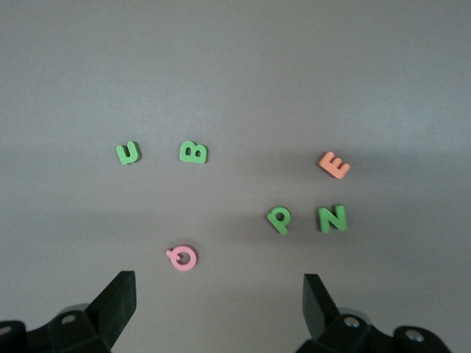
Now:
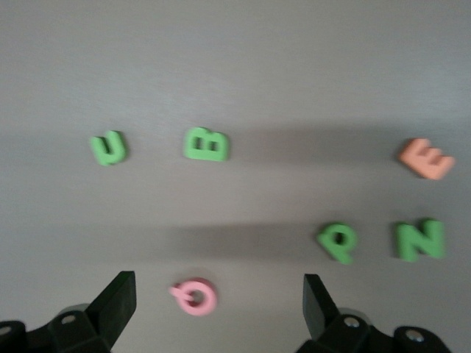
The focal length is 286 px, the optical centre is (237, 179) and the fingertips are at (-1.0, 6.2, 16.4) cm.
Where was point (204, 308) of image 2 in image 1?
[188, 265]
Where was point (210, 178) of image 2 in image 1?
[194, 174]
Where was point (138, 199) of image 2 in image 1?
[146, 188]
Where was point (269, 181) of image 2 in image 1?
[234, 177]
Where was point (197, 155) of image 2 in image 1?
[187, 159]
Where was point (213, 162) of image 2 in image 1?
[197, 164]
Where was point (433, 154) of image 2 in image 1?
[337, 162]
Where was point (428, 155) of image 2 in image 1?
[335, 162]
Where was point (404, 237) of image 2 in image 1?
[322, 216]
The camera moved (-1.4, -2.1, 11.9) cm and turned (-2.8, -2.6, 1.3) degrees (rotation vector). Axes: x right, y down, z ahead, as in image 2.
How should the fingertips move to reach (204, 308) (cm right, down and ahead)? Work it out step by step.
Match in image 1: (188, 265)
Lens distortion: small
Without the rotation = (188, 265) rotated by (2.8, 2.6, -1.3) degrees = (204, 250)
Parallax in y = 250 - 308 = -58 px
Pixels from centre = 250 - 179 = 71 px
Depth = (focal length * move down - pixels from centre * move ahead) / parallax = (286 * (-2.1) - 71 * 11.9) / (-58) = (-600.6 - 844.9) / (-58) = -1445.5 / (-58) = 24.9 cm
Right of the camera = (x - centre x) * depth / focal length = (204 - 237) * 24.9 / 286 = -2.9 cm
Down from the camera = (y - centre y) * depth / focal length = (308 - 179) * 24.9 / 286 = 11.2 cm
Offset = (right, down, depth) - fingertips = (-2.9, 11.2, 24.9) - (-1.0, 6.2, 16.4) = (-1.9, 5.0, 8.5) cm
If I closed now, would that point be between the fingertips? no
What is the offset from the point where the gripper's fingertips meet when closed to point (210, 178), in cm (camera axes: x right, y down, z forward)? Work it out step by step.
Match in image 1: (194, 174)
Lens distortion: small
Without the rotation = (194, 174) rotated by (2.8, 2.6, -1.3) degrees = (207, 161)
Parallax in y = 161 - 178 = -17 px
Pixels from centre = 161 - 179 = -18 px
Depth = (focal length * move down - pixels from centre * move ahead) / parallax = (286 * (-2.1) - (-18) * 11.9) / (-17) = (-600.6 - (-214.2)) / (-17) = -386.4 / (-17) = 22.7 cm
Right of the camera = (x - centre x) * depth / focal length = (210 - 237) * 22.7 / 286 = -2.1 cm
Down from the camera = (y - centre y) * depth / focal length = (178 - 179) * 22.7 / 286 = -0.1 cm
Offset = (right, down, depth) - fingertips = (-2.1, -0.1, 22.7) - (-1.0, 6.2, 16.4) = (-1.1, -6.3, 6.3) cm
If I closed now, would that point be between the fingertips? no
